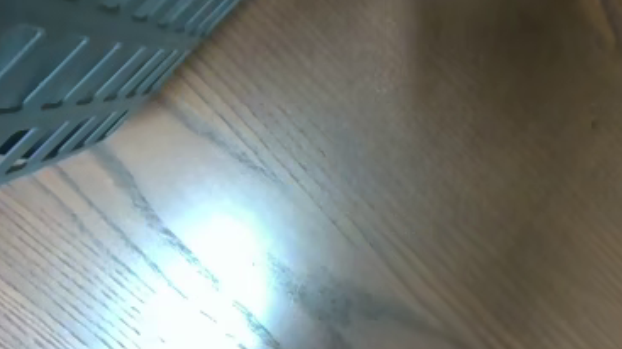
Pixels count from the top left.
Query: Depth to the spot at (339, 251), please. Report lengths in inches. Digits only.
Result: 12.5
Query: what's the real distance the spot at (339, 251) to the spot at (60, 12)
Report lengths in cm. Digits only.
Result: 21.4
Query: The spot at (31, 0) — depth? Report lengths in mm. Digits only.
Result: 119
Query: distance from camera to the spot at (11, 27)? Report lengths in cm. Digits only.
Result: 12.2
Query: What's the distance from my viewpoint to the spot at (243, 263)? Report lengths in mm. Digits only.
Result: 322
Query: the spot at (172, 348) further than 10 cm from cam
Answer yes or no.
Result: Yes.
